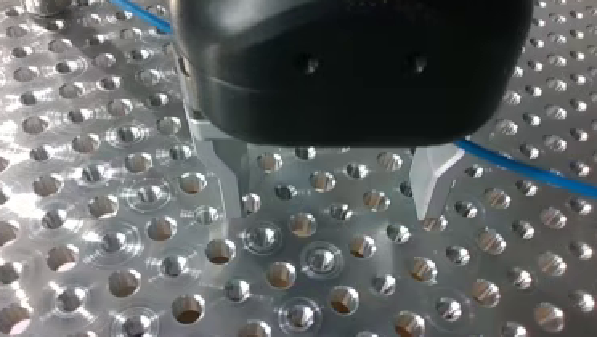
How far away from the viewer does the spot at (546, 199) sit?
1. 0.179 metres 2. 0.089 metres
1. 0.179 metres
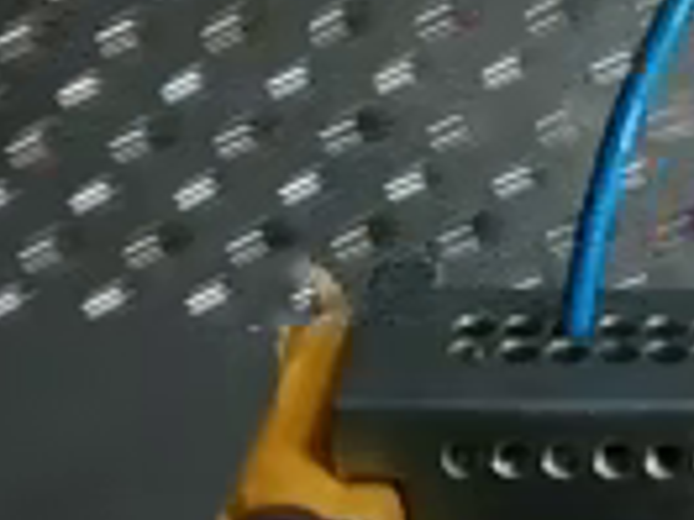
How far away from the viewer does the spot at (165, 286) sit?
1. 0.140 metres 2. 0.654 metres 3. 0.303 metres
3. 0.303 metres
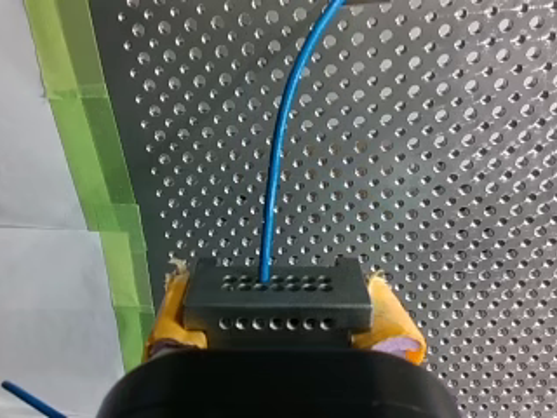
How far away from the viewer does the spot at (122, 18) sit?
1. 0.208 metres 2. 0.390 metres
2. 0.390 metres
